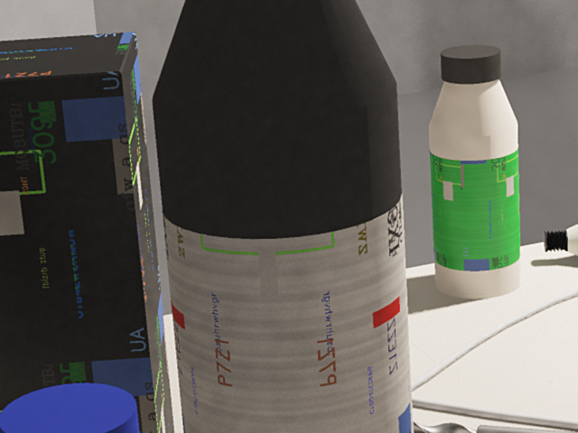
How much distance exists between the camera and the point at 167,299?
280.8cm

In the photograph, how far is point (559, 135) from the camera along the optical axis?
360.8 cm

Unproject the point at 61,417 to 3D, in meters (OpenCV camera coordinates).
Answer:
(-0.049, 0.043, 0.354)

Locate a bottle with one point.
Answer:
[474, 178]

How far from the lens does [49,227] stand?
59.2cm

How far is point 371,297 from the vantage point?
19.68 inches

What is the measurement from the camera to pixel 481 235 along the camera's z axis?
0.822 m

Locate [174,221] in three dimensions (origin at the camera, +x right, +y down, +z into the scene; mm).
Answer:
(-35, 2, 501)

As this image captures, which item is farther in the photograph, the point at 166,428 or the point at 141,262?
the point at 166,428

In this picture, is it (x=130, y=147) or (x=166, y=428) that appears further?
(x=166, y=428)

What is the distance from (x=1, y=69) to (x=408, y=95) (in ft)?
11.420

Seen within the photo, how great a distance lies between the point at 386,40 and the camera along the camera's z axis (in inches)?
157.36

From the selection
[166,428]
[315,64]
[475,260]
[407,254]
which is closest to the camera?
[315,64]

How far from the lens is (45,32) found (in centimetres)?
239.9

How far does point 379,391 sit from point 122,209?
13.2 centimetres

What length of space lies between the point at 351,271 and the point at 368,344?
0.026 m

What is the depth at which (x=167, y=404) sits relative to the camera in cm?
66.8

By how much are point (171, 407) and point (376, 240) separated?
0.216m
